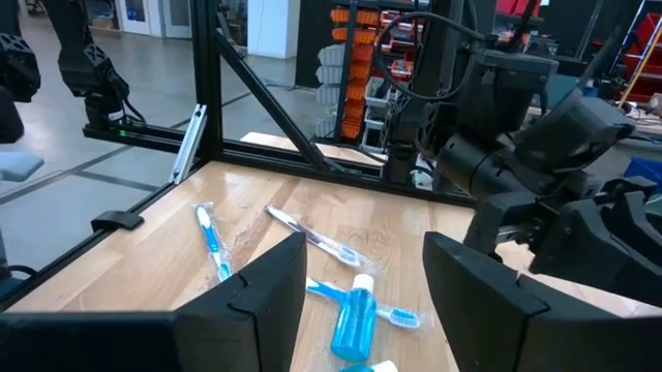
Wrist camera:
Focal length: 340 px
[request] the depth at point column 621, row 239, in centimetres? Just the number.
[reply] 22.4
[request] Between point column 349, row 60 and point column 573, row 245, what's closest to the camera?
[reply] point column 573, row 245
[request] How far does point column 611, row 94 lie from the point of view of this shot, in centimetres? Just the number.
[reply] 227.3
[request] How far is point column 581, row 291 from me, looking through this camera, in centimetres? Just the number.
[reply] 42.4
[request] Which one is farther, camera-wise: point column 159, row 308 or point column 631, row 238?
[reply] point column 159, row 308
